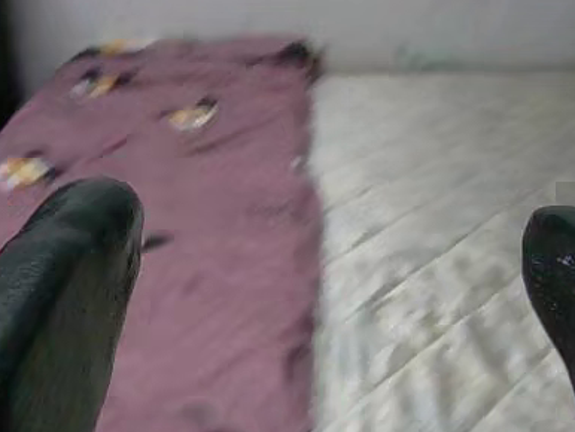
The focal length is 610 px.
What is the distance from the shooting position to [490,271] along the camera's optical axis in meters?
0.79

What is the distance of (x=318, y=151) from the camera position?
113.3 centimetres

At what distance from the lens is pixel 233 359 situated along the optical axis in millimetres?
632

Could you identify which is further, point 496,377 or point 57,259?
point 496,377

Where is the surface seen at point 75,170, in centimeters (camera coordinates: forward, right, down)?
(104.1, -36.6, -7.9)

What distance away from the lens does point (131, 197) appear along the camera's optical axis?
0.323 ft

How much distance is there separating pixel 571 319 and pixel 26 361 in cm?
7.3

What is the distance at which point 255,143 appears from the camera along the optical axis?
42.94 inches

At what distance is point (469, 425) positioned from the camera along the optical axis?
0.59 m

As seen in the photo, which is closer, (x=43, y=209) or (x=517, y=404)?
(x=43, y=209)

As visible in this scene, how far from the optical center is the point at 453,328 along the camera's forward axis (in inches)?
27.78

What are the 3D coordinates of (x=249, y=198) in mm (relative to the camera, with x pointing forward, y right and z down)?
(928, -58, -27)

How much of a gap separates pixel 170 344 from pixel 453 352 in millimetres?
313

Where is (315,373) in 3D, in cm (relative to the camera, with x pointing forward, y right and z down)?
(65.5, 3.0, 16.8)

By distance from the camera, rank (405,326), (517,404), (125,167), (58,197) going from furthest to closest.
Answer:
1. (125,167)
2. (405,326)
3. (517,404)
4. (58,197)

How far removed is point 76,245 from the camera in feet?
0.25

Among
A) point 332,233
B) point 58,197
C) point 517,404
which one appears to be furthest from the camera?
point 332,233

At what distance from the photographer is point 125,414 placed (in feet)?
1.92

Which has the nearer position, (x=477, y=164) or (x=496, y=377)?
(x=496, y=377)

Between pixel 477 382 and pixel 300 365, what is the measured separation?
18.7cm

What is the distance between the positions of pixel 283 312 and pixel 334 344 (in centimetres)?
6.9

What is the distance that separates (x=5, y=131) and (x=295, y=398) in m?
0.89
